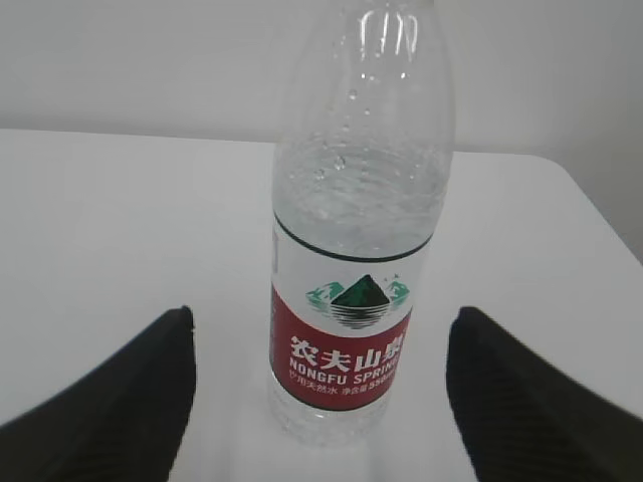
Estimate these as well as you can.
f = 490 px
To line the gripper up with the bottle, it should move 2 cm to the right and 3 cm up.
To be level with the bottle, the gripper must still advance 5 cm.
